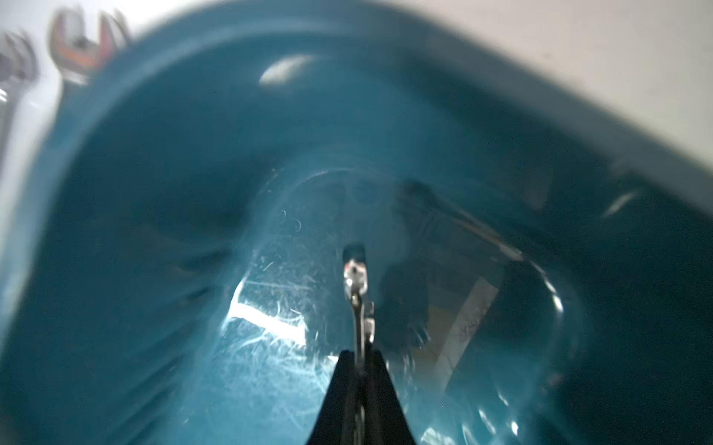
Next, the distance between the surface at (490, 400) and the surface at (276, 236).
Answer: 11.4 centimetres
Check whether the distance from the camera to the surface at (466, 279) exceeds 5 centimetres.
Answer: Yes
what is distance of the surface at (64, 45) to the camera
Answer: 9.9 centimetres
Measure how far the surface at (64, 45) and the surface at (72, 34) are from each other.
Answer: 0.5 centimetres
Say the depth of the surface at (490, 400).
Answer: 10.9 centimetres
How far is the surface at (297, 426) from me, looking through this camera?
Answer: 11.4 centimetres
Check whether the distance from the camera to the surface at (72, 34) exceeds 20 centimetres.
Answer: No
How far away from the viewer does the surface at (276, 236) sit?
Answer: 10.3 centimetres
